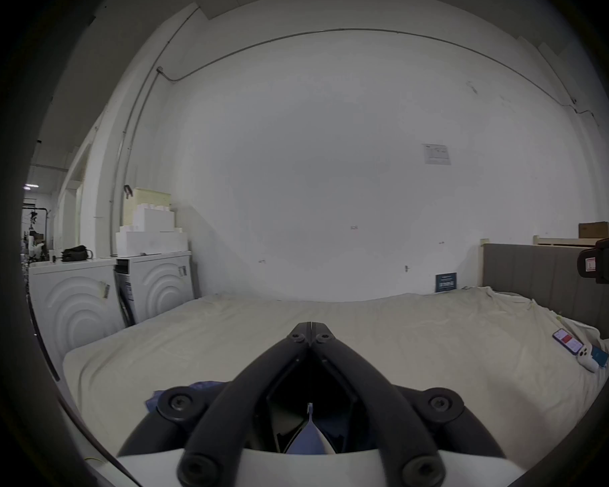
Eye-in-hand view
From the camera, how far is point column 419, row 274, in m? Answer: 1.096 m
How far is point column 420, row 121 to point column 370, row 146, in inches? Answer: 19.1 in
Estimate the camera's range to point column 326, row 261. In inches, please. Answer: 48.1 in
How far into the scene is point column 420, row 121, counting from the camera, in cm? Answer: 104.8 cm
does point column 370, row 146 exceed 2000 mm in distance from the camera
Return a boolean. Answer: false
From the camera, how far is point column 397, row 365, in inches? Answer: 17.4 in
